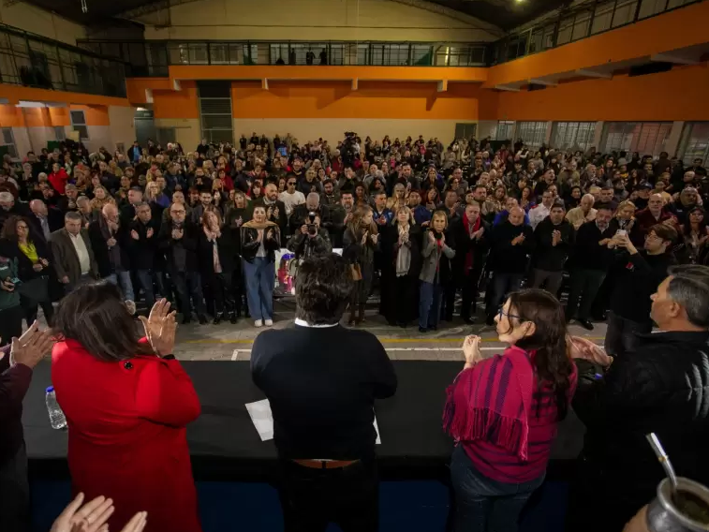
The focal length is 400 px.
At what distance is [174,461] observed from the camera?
1.67 m

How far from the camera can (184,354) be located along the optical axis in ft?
16.1

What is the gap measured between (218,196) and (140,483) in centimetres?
584

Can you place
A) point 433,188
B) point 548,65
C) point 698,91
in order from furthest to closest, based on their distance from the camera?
point 548,65, point 698,91, point 433,188

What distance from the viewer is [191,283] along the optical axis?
18.1 ft

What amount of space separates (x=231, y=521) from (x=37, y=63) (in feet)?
56.9

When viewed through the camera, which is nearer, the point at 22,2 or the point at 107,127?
the point at 22,2

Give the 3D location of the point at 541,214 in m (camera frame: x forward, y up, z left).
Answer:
(6.55, 0.82, -2.94)

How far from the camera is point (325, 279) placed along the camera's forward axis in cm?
162

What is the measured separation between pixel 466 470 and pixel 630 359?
0.86 metres

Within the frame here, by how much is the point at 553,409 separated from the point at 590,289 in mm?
4679

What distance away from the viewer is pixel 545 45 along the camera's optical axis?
1668 cm

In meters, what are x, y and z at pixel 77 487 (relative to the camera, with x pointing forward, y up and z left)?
(1.65, -0.95, 1.19)

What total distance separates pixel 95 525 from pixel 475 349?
1579 mm

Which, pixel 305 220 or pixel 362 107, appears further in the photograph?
pixel 362 107

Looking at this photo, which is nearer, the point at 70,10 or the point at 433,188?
the point at 433,188

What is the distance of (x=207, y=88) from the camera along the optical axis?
2024cm

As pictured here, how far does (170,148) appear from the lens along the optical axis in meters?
15.9

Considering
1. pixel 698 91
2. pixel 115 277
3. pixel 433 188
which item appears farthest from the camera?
pixel 698 91

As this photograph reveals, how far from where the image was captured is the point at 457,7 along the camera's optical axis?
68.5ft

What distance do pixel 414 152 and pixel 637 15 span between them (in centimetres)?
717

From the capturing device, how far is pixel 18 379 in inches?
61.2

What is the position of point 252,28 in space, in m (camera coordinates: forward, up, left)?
(20.42, 12.24, 5.30)
